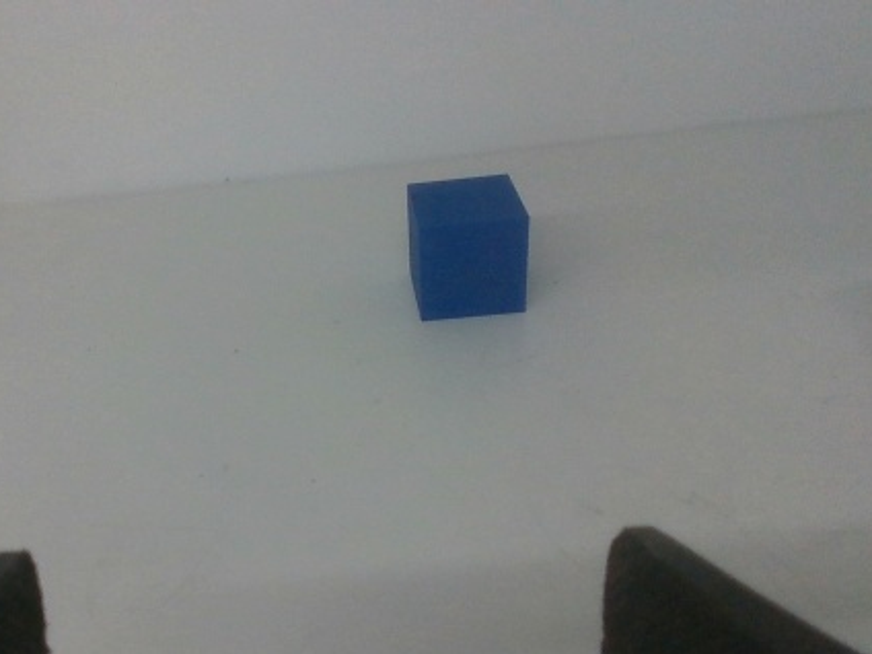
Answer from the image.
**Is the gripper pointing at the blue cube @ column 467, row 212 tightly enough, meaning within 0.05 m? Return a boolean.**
False

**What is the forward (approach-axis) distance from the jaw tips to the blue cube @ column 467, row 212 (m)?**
Still 0.322 m.

